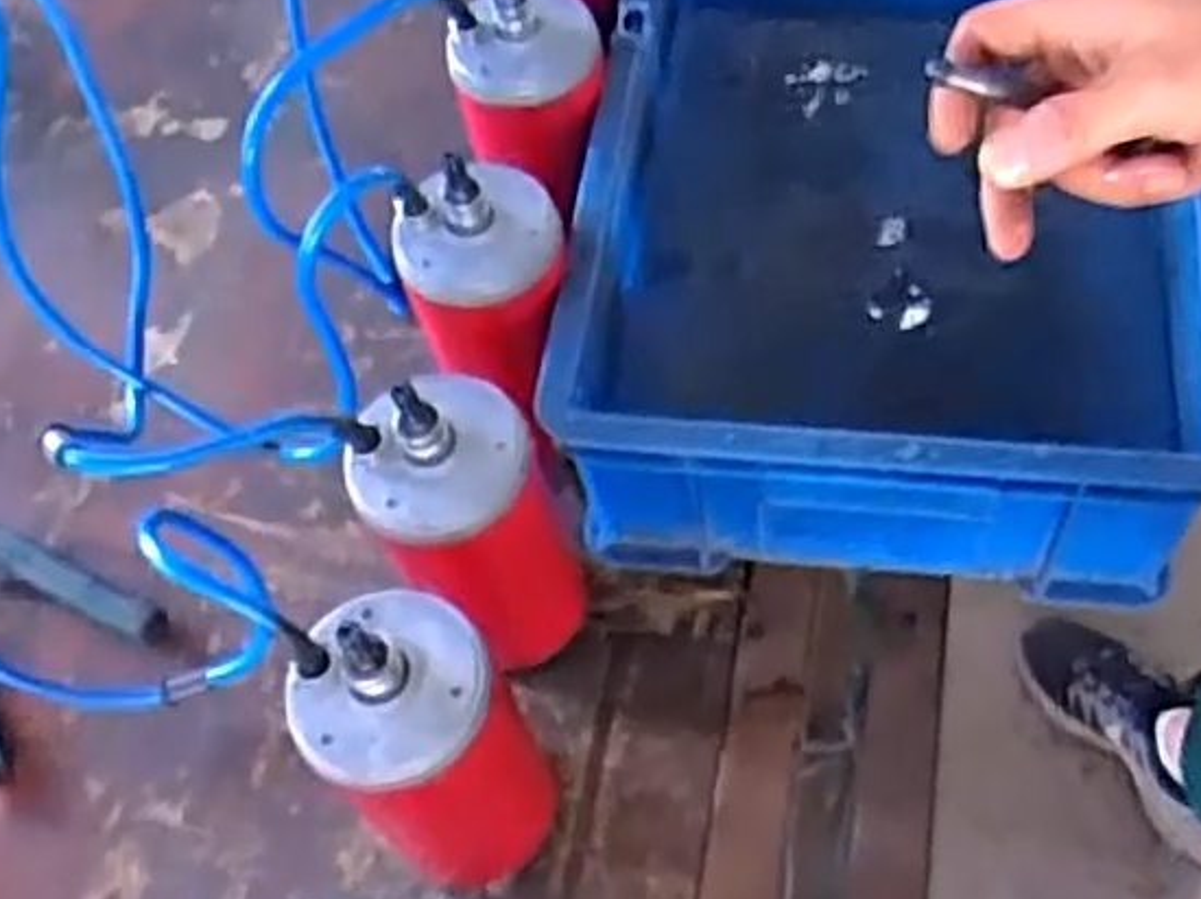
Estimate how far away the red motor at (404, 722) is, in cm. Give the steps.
Edge pixels: (344, 602), (502, 884)
Physical size ≈ 13.4 cm
Apparent size = √((502 − 344)² + (884 − 602)²) = 323 px
Focal length ≈ 1350 px
Depth = focal length × physical size ÷ apparent size = 1350 × 13.4 ÷ 323 = 56.0 cm
